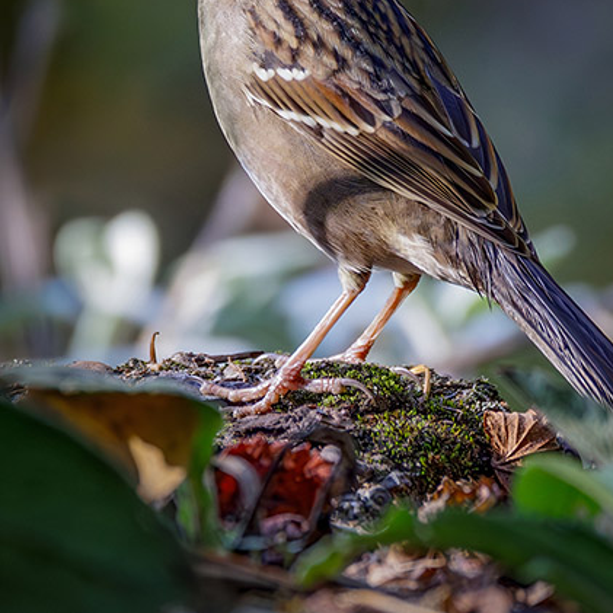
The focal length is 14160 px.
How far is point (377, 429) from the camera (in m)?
2.904
